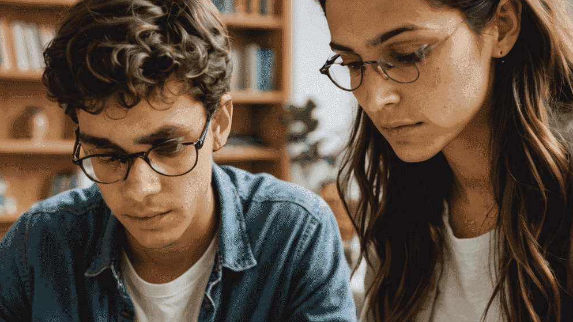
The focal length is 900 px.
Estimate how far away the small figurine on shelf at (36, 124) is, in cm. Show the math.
Edge pixels: (34, 106), (40, 142)
True size ≈ 17.6 cm
Size in pixels = √((40 - 34)² + (142 - 106)²) = 36 px
Distance = focal length × true size / size in pixels = 900 × 17.6 / 36 = 440.0 cm
